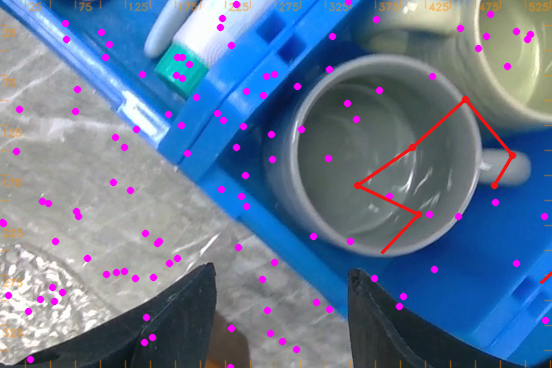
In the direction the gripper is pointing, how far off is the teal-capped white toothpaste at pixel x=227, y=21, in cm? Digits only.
15.2
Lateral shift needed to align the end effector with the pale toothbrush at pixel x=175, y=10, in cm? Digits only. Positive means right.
-6.2
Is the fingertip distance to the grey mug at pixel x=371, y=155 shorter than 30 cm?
Yes
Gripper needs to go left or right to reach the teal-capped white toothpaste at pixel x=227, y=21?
left
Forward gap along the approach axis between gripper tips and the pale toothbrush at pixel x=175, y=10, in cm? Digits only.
16.8
